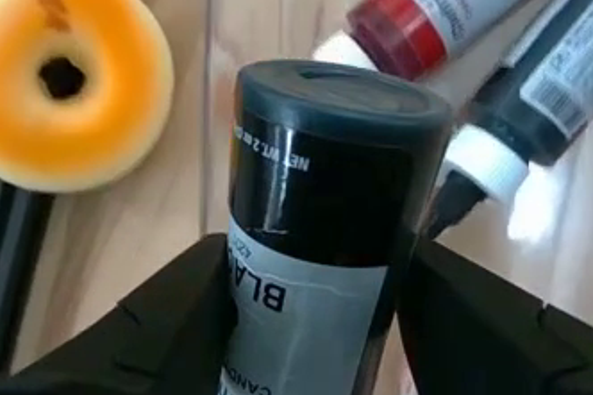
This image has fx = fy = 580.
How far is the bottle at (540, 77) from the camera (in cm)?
17.5
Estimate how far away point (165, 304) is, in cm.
7.4
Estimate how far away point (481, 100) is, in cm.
18.5
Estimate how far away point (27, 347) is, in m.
0.24
